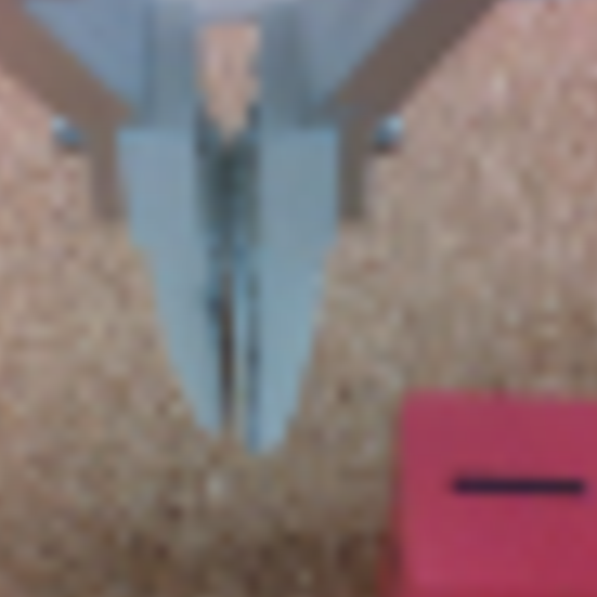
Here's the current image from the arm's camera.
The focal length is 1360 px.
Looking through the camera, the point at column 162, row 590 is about 8.6 in away.
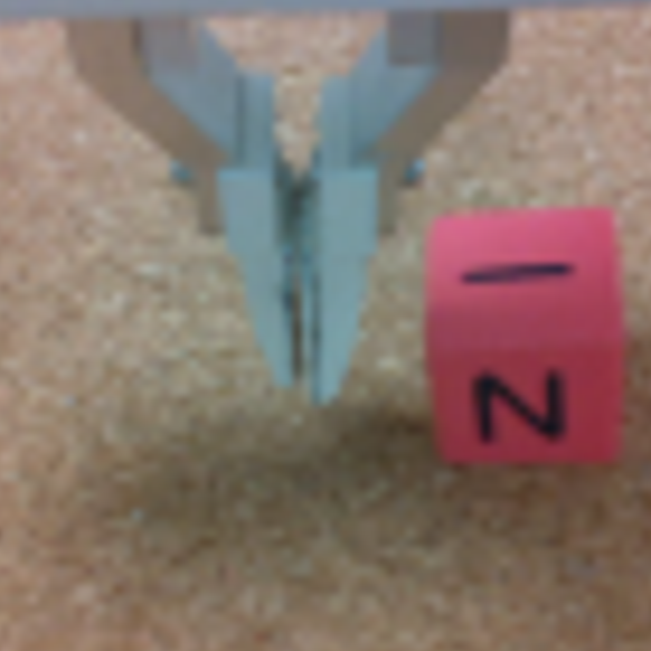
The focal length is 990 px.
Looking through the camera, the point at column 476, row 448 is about 7.5 in away.
